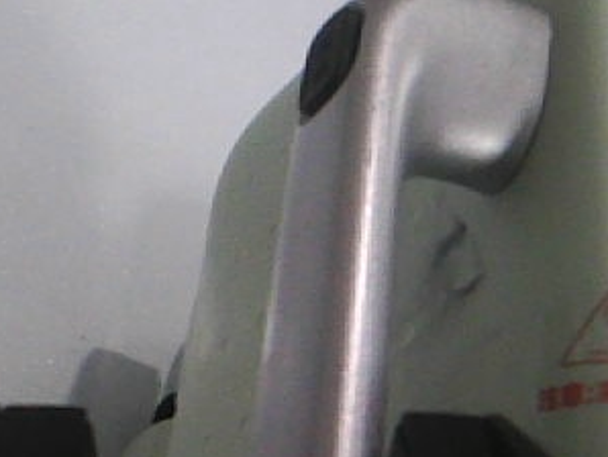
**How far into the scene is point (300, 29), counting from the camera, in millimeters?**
512 millimeters

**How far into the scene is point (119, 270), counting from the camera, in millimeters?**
386 millimeters

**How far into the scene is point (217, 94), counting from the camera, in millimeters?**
456 millimeters

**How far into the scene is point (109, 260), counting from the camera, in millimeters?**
384 millimeters

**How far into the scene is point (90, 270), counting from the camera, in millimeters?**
376 millimeters

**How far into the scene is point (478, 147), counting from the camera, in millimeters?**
175 millimeters

